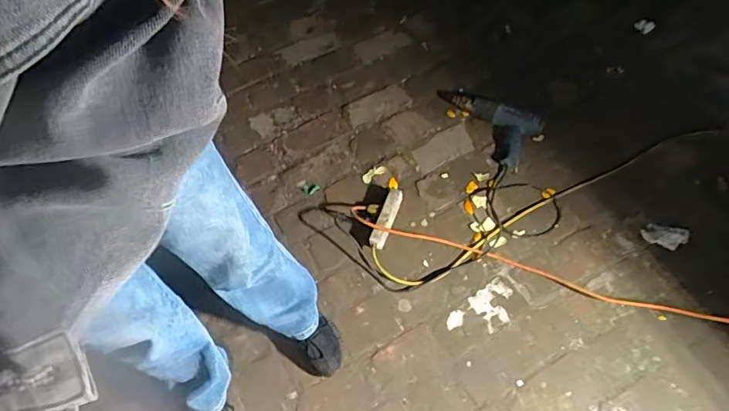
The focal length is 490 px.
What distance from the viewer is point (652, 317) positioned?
116.2 centimetres

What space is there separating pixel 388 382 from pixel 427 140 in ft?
2.199

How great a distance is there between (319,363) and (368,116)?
71.1cm

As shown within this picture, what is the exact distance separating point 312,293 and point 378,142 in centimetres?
50.4

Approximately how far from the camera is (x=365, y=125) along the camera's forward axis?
1.425m

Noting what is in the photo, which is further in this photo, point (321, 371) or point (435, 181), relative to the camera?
point (435, 181)

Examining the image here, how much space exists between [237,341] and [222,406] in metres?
0.158

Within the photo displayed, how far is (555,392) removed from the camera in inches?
43.65

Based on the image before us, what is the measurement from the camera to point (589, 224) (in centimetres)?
128.4

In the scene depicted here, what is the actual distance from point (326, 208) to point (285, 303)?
0.332 meters

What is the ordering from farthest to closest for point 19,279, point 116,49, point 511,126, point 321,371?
point 511,126, point 321,371, point 19,279, point 116,49

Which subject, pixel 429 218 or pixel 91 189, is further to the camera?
pixel 429 218

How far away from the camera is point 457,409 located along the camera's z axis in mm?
1116

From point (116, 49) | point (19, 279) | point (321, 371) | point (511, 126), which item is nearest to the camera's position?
point (116, 49)

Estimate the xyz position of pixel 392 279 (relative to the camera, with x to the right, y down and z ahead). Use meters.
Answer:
(0.073, 0.190, 1.257)

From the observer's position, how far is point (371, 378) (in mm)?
1154

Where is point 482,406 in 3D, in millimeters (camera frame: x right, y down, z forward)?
(267, 457, 1109)

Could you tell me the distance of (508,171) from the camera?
130.4cm

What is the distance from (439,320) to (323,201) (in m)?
0.447

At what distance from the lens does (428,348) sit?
1.184 meters

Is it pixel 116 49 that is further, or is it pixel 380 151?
pixel 380 151

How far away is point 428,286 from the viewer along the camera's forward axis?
124.9cm

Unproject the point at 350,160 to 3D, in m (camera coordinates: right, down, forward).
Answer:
(-0.041, -0.129, 1.397)
